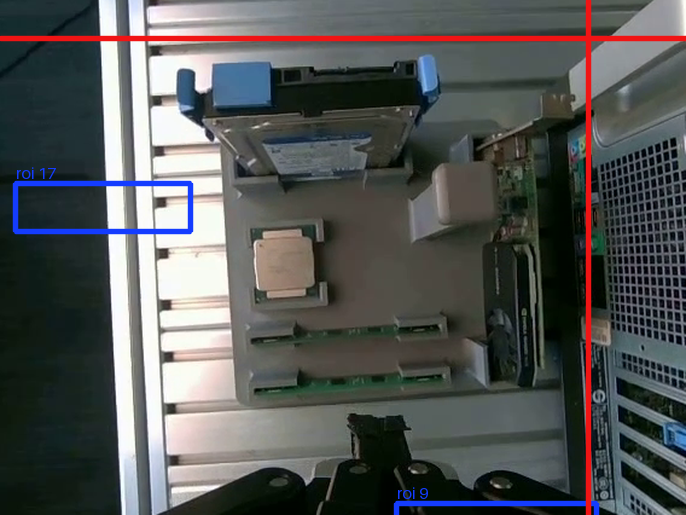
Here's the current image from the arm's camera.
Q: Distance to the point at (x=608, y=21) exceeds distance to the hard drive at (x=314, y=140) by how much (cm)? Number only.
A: 12
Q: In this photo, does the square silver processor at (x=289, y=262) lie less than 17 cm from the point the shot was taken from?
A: No
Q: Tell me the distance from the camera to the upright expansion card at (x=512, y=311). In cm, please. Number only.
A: 30
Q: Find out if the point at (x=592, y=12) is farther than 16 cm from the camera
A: Yes
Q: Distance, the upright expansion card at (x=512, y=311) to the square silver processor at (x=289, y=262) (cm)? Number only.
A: 16
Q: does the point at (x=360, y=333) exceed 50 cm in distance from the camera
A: No
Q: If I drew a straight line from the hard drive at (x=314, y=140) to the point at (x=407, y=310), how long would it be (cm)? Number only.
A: 16
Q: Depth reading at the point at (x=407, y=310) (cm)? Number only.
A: 36
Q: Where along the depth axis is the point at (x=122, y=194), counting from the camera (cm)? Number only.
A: 37
